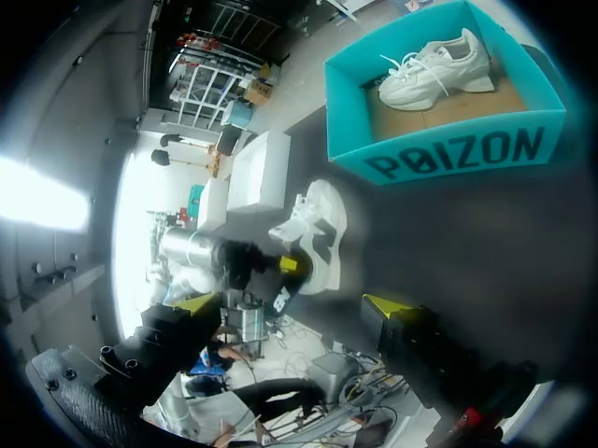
Estimate the camera's range to the point at 340,357. Measure in cm. Answer in a sentence.

The depth is 109.0 cm.

From where this photo was taken, how far away is the point at 394,163? Measure in cm. Tell me briefly.

28.1 cm from the camera.

Work out how far the point at 255,64 is from the camera's viewpoint. Measure in cm. Tell me briefly.

Somewhere near 255.2 cm.

